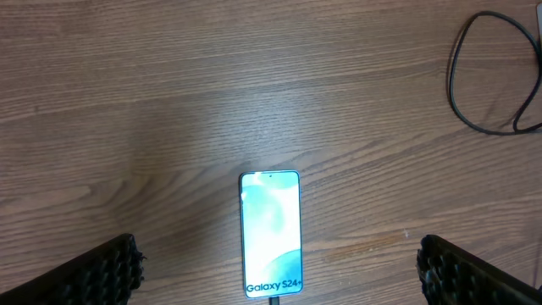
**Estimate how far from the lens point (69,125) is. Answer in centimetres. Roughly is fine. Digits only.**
31

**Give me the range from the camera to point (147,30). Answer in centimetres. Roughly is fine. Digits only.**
32

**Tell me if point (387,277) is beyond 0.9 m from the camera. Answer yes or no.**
no

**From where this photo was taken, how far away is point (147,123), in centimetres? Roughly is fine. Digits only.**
32

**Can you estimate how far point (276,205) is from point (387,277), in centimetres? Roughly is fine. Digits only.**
20

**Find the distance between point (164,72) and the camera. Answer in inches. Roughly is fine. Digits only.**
13

